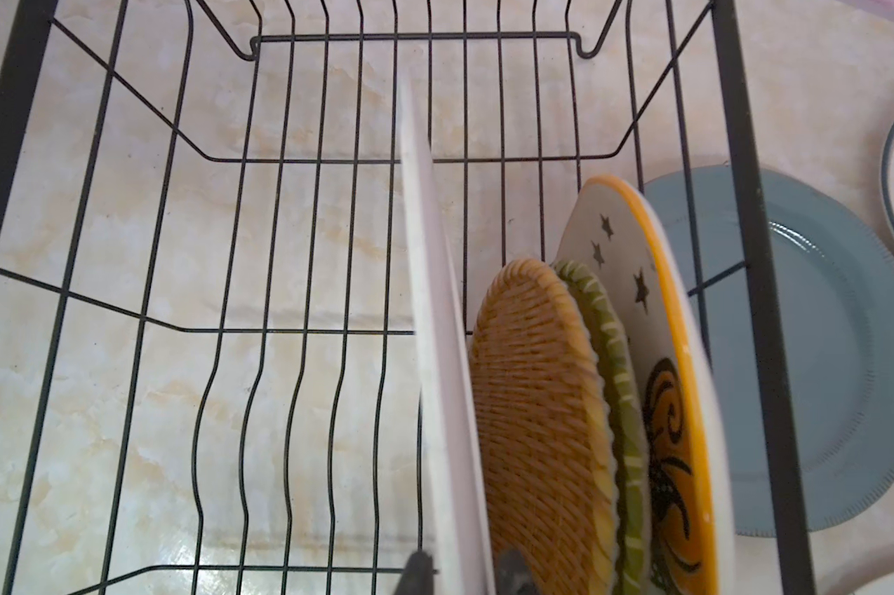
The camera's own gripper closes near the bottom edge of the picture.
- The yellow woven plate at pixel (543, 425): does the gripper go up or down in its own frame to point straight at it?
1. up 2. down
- 2.
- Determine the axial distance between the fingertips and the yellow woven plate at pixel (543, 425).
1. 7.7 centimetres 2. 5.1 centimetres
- 1.
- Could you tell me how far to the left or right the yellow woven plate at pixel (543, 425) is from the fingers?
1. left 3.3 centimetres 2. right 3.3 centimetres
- 2.
